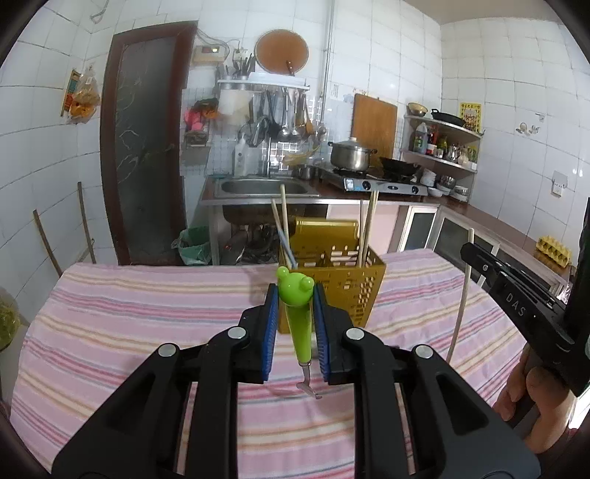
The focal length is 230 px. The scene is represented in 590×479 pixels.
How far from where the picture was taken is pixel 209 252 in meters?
1.238

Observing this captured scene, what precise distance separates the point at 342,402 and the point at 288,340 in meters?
0.131

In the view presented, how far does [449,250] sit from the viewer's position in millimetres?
1378

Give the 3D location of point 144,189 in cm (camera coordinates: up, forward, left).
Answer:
(32.2, 132.7, 106.0)

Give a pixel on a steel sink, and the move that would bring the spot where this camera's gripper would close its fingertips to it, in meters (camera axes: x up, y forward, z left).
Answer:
(264, 188), offset (0.288, 1.074, 0.166)

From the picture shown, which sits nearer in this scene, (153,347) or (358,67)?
(153,347)

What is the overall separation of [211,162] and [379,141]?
4.287 ft

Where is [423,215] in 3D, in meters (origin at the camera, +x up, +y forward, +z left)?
(0.136, 1.396, -0.888)

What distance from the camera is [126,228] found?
1.387 m

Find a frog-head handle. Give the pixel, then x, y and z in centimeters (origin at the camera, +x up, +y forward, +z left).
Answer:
(299, 320), at (-4.7, 11.8, -0.3)

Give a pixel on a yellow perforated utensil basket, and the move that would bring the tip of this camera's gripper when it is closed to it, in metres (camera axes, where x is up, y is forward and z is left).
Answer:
[344, 283], offset (-0.035, 0.184, -0.071)

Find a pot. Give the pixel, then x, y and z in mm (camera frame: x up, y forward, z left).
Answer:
[350,155], at (463, 1243, -324)

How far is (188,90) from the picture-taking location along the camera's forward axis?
1129 millimetres

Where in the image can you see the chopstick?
(462,299)

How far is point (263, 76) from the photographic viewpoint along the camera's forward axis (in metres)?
1.201

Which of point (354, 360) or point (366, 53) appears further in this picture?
point (366, 53)

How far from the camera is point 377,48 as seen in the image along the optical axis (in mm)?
1322

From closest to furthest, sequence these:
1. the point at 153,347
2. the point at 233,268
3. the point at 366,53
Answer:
the point at 153,347, the point at 233,268, the point at 366,53

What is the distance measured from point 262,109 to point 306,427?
4.973 feet

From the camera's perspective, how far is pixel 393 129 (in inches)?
65.26

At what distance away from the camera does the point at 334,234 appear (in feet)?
1.201

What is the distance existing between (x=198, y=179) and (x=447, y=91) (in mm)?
2466

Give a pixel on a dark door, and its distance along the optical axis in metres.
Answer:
[147, 147], 1.214 metres
